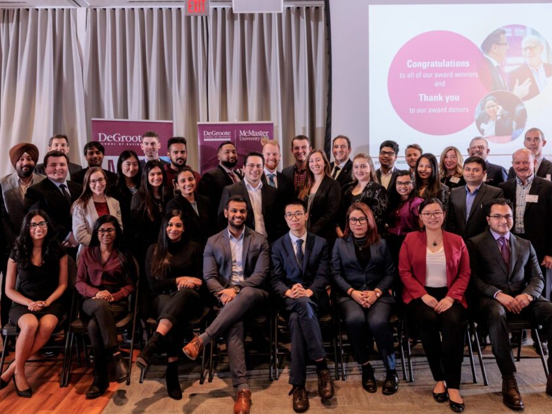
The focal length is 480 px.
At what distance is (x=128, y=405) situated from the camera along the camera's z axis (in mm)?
2897

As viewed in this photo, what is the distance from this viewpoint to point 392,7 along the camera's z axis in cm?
520

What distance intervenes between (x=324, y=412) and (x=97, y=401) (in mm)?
1401

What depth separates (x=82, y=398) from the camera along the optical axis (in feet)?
9.78

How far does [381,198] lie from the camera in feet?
11.9

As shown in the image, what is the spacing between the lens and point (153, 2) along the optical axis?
5652mm

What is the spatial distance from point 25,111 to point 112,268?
344 cm

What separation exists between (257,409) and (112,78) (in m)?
4.48

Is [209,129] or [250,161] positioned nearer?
[250,161]

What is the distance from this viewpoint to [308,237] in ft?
11.2

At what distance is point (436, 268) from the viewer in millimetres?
3231

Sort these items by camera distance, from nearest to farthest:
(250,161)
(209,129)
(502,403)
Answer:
(502,403)
(250,161)
(209,129)

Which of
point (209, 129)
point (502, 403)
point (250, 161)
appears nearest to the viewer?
point (502, 403)

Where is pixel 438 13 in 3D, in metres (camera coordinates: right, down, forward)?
(1.75, -2.08, 5.19)

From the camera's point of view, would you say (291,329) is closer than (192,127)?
Yes

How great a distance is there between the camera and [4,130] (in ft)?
18.7

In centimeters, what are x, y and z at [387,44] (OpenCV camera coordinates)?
(121, -177, 522)

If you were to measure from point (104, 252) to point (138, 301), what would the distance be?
429 millimetres

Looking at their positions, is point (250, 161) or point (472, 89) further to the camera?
point (472, 89)

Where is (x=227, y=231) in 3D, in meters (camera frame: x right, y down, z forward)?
(-0.35, 0.17, 3.42)

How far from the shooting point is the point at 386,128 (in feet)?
17.3

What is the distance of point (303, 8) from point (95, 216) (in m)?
3.81

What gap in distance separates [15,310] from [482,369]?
3.14 meters
